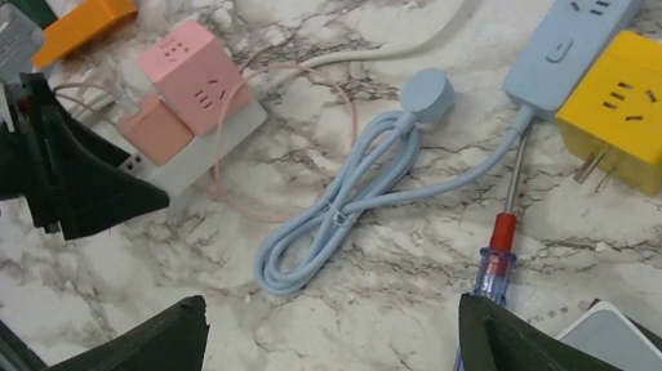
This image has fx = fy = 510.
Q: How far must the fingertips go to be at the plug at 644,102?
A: Estimated at 8.4 inches.
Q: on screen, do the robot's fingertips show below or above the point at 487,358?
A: In the camera image, the robot's fingertips are above the point at 487,358.
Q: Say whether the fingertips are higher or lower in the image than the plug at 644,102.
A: The fingertips are lower in the image.
